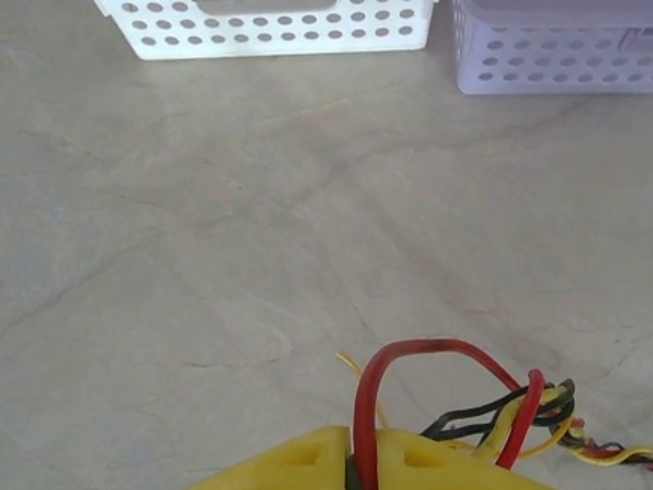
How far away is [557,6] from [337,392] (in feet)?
0.960

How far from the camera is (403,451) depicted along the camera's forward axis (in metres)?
0.082

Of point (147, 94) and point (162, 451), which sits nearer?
point (162, 451)

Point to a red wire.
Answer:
(362, 409)

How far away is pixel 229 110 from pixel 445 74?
0.140 metres

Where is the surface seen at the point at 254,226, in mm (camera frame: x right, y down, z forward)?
(-42, -11, 348)

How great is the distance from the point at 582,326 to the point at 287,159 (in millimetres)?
195

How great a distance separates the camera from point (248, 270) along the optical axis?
0.339 m

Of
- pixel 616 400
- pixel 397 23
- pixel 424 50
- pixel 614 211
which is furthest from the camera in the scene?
pixel 424 50

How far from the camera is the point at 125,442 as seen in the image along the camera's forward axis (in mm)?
310

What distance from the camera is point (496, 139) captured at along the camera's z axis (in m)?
0.358

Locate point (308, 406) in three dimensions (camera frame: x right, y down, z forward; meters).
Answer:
(-0.009, 0.084, 0.309)

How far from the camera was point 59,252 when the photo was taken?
13.85 inches

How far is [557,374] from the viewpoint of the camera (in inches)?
12.00

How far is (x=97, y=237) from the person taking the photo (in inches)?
13.91

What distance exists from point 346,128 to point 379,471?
1.013 ft

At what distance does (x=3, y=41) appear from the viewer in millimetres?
413

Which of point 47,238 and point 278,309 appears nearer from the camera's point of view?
point 278,309
